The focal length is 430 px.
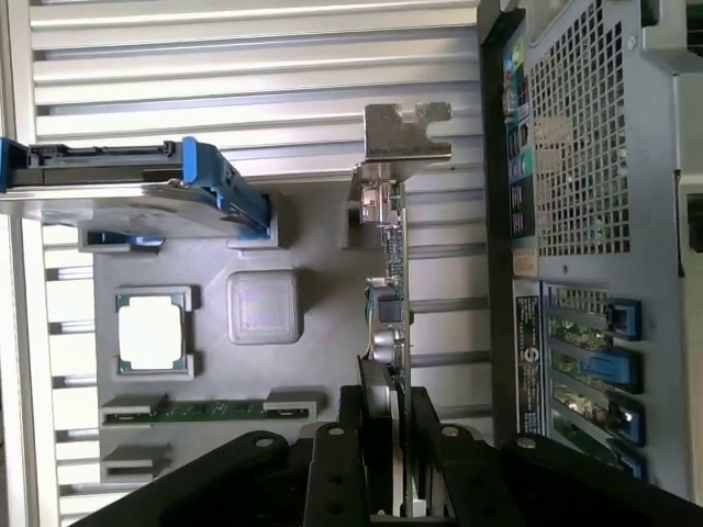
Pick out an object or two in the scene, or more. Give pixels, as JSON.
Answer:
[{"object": "silver bracket", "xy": [403, 132]}]

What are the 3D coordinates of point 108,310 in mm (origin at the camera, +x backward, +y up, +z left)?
(-304, -29, 172)

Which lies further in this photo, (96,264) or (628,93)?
(96,264)

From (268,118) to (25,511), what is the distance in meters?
0.34

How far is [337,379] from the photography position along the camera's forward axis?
1.000 ft

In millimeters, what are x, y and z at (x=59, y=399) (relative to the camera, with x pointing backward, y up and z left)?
(-315, -96, 214)

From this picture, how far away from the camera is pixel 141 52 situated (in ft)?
1.04

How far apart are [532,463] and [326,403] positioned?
0.23 meters

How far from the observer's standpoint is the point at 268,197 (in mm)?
270

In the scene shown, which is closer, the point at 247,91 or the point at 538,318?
the point at 538,318

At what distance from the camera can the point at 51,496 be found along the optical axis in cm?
31.5

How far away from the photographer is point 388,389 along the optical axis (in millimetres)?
135

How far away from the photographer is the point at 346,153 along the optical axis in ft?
1.03

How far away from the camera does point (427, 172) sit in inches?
12.34

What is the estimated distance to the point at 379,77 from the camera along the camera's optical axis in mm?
313

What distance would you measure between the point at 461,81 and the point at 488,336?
185 millimetres

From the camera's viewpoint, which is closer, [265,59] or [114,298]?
[114,298]

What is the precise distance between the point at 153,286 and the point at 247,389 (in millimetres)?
99
